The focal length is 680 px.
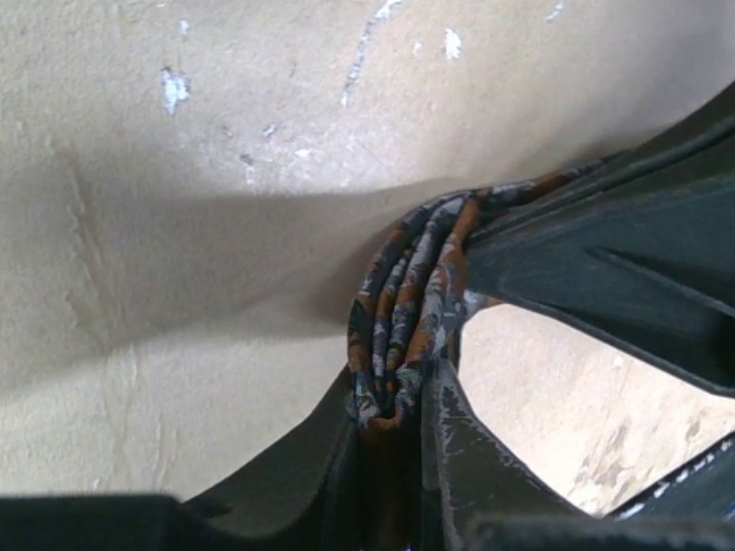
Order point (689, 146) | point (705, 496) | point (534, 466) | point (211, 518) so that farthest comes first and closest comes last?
point (705, 496) > point (534, 466) > point (689, 146) > point (211, 518)

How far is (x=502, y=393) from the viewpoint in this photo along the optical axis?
0.794ft

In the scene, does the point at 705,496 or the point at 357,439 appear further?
the point at 705,496

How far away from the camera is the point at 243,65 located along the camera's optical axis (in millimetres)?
146

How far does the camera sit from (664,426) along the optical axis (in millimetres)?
326

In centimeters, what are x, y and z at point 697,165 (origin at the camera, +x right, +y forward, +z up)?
(7.6, 14.9, 2.5)

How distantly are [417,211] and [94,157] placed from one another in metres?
0.080

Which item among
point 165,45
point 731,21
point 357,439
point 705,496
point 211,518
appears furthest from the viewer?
point 705,496

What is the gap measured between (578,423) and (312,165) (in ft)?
0.581

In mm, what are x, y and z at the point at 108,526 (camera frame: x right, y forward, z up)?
(-13, 37, -13)

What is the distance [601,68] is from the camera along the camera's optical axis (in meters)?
0.203

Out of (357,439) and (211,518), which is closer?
(211,518)

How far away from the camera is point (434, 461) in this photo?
3.58 inches

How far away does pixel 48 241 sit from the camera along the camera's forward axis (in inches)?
5.54

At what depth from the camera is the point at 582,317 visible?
0.582 feet

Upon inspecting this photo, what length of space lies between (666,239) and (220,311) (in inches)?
4.30

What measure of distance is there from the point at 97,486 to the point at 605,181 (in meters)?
0.144

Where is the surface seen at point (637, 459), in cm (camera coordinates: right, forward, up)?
(13.3, 32.3, -9.1)

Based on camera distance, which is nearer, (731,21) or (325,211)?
(325,211)

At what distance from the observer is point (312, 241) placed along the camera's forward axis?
0.566 feet

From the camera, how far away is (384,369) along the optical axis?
0.462ft

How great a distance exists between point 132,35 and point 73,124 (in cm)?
2.0
